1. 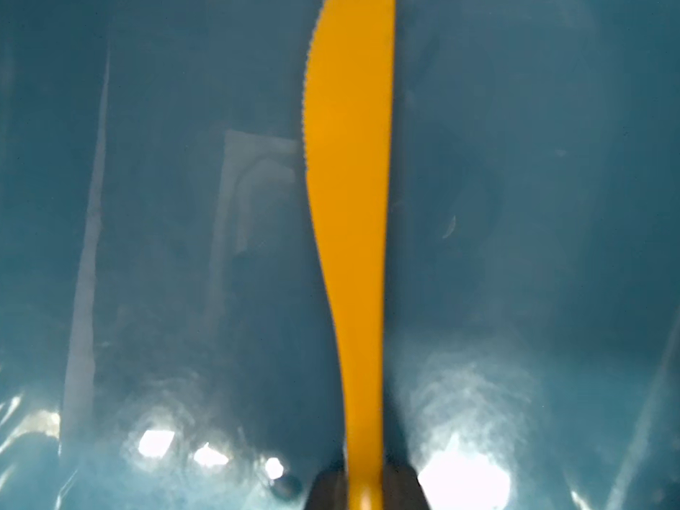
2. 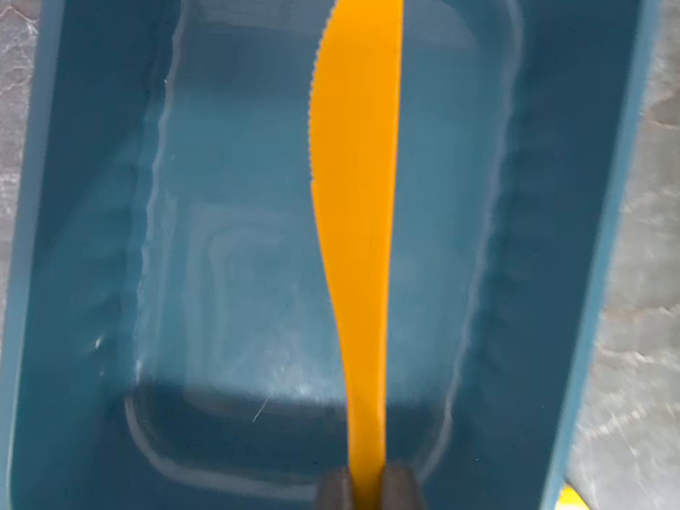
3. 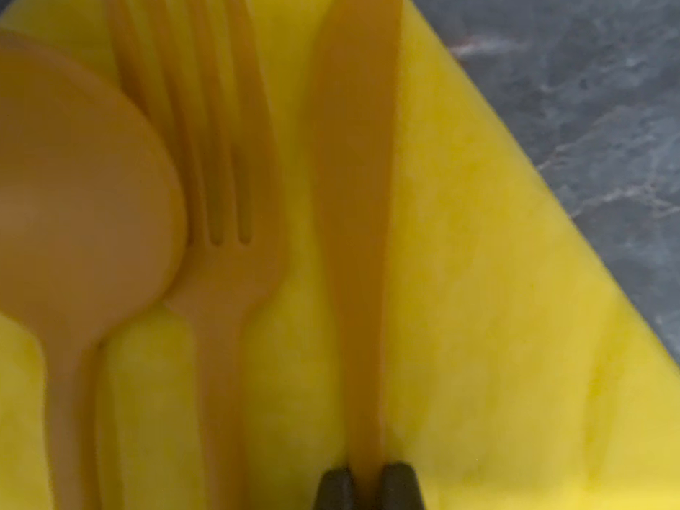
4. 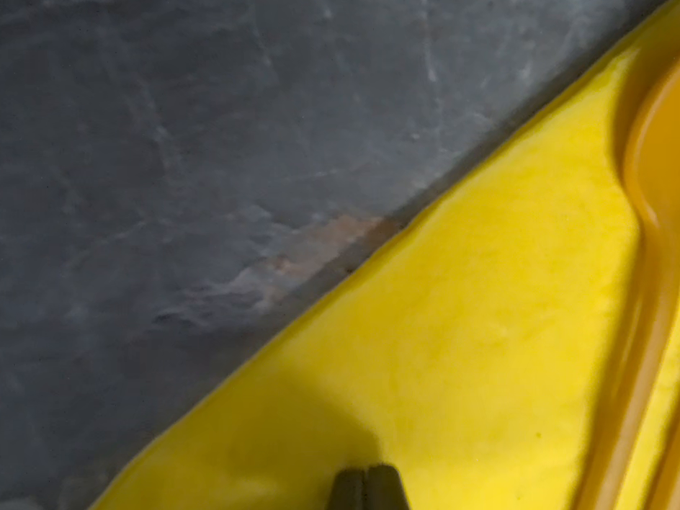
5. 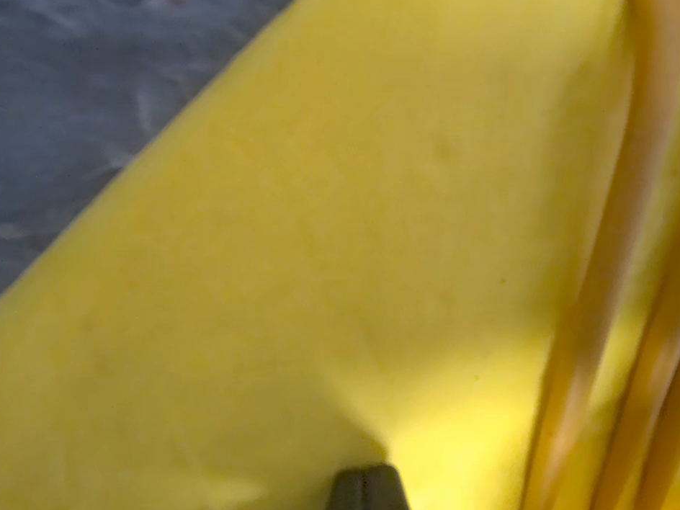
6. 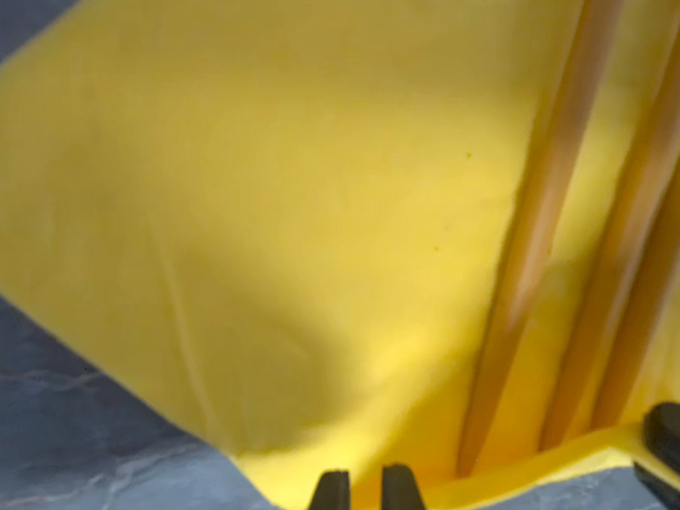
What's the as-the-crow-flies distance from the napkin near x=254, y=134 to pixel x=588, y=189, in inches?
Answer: It's about 3.0 in.
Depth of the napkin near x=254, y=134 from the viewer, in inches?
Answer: That's 3.3 in.
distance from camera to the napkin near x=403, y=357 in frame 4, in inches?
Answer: 3.6 in.
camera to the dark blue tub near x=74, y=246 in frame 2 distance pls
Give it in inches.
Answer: Its depth is about 5.9 in.
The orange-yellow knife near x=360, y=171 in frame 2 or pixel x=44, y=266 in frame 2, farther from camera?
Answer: Pixel x=44, y=266 in frame 2 is the farther one.
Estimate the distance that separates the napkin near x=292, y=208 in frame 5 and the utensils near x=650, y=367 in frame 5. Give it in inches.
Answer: Estimated: 3.9 in.
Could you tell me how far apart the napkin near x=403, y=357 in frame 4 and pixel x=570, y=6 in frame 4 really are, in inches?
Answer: Roughly 2.7 in in a straight line.
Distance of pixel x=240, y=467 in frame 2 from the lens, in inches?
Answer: That's 8.3 in.
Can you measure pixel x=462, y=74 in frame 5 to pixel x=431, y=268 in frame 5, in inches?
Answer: It's about 1.2 in.
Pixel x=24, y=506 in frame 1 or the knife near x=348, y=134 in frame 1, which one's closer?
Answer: The knife near x=348, y=134 in frame 1 is closer to the camera.
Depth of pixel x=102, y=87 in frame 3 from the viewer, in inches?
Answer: 2.7 in, roughly.
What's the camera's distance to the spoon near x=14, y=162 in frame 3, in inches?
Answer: Around 2.8 in.
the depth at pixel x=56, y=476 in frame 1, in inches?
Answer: Around 3.9 in.
